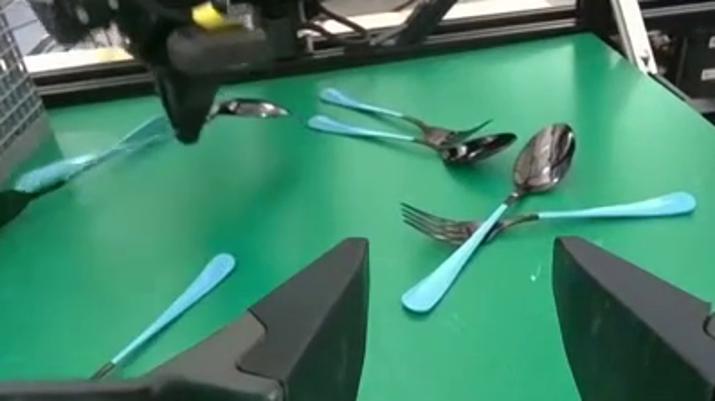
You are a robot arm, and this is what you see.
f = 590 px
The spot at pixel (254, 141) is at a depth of 532 mm.
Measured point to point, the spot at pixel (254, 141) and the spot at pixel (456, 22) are 290 mm apart.
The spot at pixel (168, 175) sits 499 mm from the camera.
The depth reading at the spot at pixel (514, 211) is 404 mm.
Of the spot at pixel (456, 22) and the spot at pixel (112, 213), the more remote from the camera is the spot at pixel (456, 22).
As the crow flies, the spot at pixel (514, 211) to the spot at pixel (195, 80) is 241 mm.
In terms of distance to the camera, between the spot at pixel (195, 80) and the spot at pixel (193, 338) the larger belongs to the spot at pixel (195, 80).
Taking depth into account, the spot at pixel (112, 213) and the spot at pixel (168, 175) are 55 mm apart.
